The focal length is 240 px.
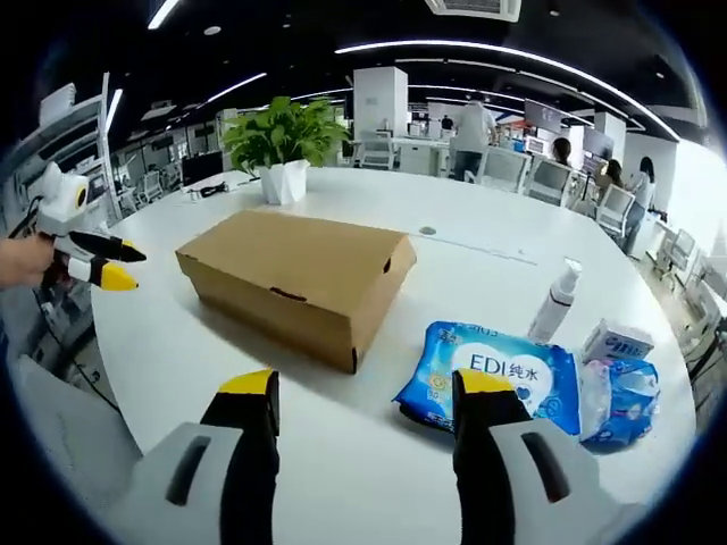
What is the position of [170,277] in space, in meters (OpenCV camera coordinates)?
(-0.403, 0.018, 0.377)

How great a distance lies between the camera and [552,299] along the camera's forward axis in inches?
7.72

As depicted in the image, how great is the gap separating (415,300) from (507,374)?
0.554 ft

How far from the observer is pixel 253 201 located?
0.745m

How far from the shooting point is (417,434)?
17.4cm

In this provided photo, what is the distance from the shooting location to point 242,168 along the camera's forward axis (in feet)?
2.212

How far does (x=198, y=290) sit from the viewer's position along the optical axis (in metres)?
0.306

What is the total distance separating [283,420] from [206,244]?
252 mm

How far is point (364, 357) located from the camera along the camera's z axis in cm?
24.7

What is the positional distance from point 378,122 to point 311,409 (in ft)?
18.678

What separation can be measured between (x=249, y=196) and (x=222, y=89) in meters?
5.864

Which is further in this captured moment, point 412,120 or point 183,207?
point 412,120

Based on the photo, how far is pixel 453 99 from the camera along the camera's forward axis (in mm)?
4761

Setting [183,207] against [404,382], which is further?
[183,207]

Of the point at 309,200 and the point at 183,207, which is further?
the point at 183,207

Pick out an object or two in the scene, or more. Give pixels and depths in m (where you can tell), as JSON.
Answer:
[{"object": "small tissue pack", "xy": [618, 341]}, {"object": "leafy plant", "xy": [284, 136], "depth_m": 0.544}, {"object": "slim white spray bottle", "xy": [556, 301], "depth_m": 0.192}, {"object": "blue wipes pack", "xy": [535, 392], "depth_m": 0.157}]

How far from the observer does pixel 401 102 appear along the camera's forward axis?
454.7 cm

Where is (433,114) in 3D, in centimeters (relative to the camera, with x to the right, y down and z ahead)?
(175.8, -399.9, 507.7)
